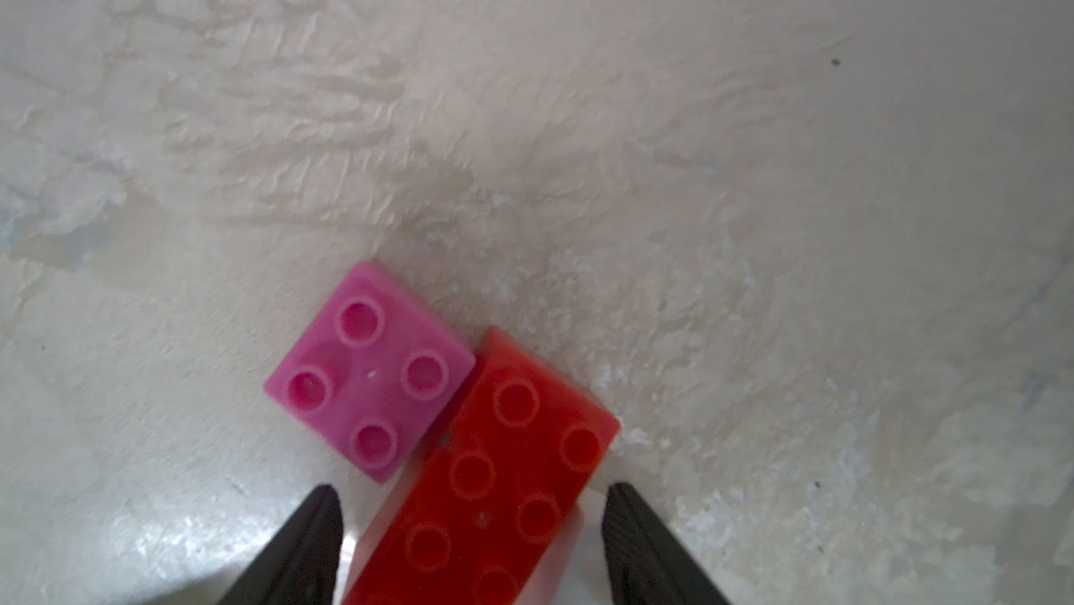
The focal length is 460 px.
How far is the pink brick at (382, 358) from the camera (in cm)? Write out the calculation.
Real size ≈ 3.3 cm
Opposite edges: (322, 435), (426, 305)
Size in pixels = √((426 - 322)² + (435 - 305)²) = 166 px
Depth = focal length · real size / size in pixels = 460 · 3.3 / 166 = 9.1 cm
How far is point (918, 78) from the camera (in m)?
0.12
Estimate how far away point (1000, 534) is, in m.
0.13
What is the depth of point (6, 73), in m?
0.11
